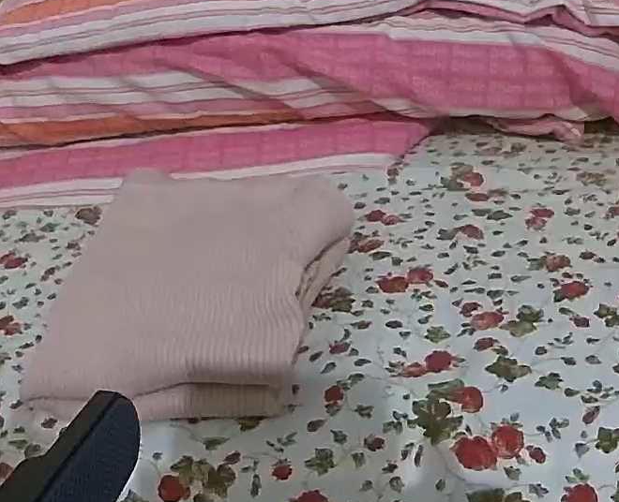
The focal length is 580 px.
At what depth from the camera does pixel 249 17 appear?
566 millimetres

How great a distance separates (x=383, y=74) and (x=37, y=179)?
41.4 centimetres

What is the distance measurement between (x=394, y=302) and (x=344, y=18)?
1.061 feet

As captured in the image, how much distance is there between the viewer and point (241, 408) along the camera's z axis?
1.080 ft

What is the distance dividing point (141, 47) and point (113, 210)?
0.686 feet

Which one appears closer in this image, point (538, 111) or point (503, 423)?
point (503, 423)

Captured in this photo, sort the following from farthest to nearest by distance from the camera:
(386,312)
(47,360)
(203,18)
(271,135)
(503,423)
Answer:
(271,135), (203,18), (386,312), (47,360), (503,423)

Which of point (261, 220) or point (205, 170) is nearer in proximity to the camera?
point (261, 220)

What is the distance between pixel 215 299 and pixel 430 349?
5.50 inches

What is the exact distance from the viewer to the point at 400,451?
298 mm

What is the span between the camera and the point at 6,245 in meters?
0.544

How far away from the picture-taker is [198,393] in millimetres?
327

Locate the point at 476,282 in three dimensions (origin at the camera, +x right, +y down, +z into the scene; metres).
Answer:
(0.122, 0.024, 0.412)

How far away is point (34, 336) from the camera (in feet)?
1.382

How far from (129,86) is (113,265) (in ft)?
0.898

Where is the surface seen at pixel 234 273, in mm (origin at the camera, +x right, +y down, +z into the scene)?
(-49, 15, 375)

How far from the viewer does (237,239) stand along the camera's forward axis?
1.361 ft

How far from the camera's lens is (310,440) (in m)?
0.312

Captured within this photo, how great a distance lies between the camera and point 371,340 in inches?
14.68

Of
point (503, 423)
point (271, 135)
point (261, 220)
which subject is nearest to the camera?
point (503, 423)

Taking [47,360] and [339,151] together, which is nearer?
[47,360]

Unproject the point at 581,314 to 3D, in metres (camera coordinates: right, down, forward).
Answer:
(0.186, 0.045, 0.365)

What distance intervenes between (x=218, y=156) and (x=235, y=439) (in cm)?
36.2
